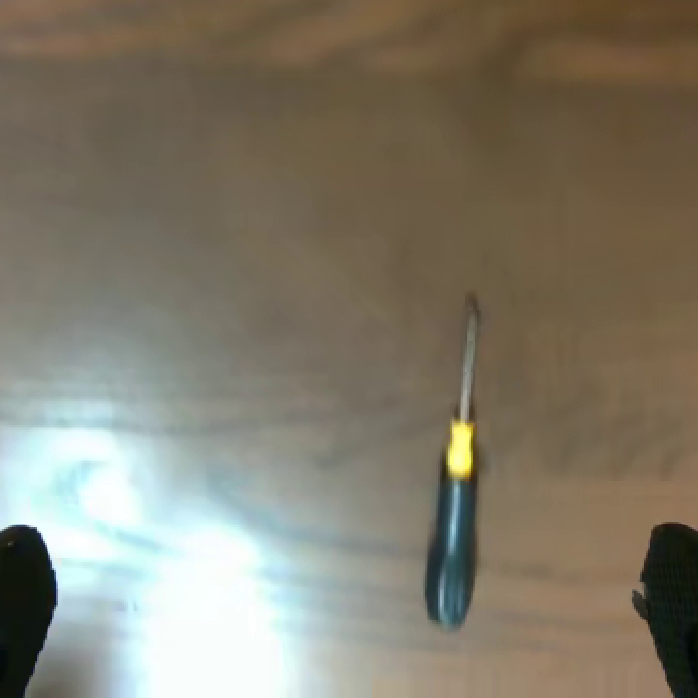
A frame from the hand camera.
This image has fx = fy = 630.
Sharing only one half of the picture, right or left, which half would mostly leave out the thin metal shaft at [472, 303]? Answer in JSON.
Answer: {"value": "left"}
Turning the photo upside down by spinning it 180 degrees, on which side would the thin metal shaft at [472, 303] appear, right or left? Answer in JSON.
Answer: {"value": "left"}
